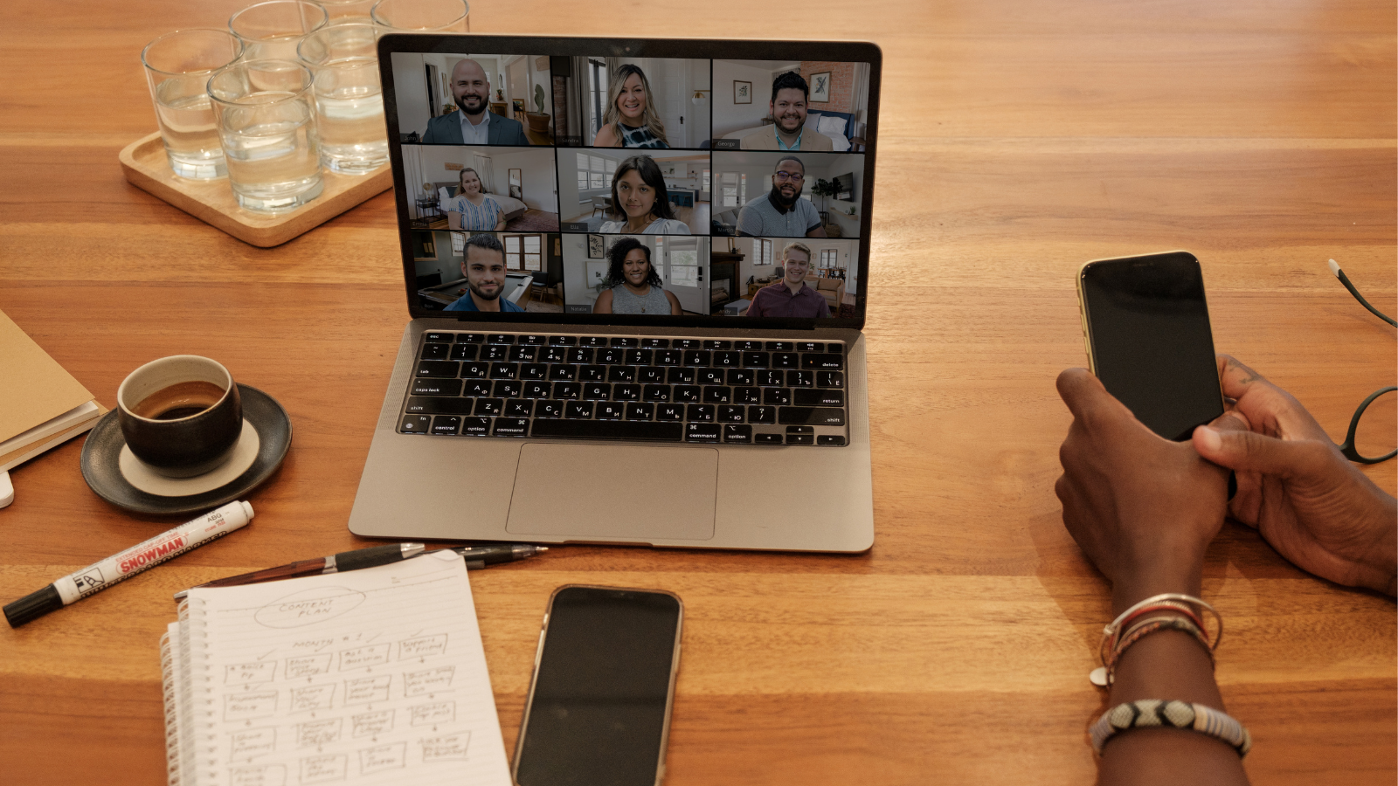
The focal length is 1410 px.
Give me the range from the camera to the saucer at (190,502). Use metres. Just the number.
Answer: 0.82
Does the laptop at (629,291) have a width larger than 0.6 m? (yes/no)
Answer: no
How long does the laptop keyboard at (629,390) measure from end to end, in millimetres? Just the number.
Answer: 271
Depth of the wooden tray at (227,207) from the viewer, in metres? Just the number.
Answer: 1.05
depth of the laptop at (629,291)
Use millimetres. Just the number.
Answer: 917
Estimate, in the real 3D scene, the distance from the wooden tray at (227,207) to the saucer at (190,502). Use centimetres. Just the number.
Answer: 30
